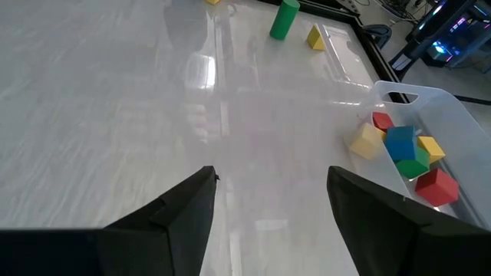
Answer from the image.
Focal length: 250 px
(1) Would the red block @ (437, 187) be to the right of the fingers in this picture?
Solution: yes
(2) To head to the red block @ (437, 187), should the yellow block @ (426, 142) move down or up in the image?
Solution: down
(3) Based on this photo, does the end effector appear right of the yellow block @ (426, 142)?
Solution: no
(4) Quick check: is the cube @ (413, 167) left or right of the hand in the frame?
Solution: right
